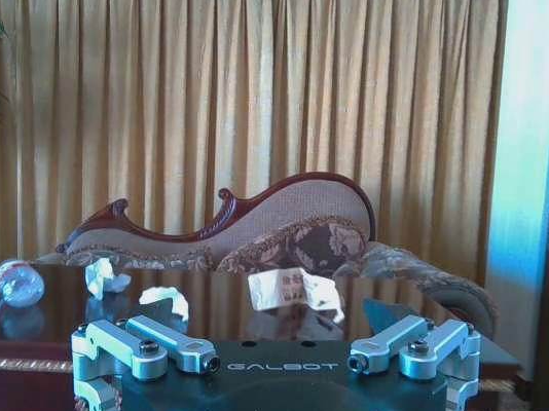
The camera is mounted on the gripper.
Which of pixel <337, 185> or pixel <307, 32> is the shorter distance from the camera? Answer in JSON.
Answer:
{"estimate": "pixel <337, 185>"}
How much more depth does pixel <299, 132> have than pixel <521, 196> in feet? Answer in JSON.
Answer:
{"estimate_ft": 1.9}
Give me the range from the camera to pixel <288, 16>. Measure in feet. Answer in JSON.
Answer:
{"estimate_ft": 8.7}
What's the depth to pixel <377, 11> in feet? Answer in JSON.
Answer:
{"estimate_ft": 8.9}
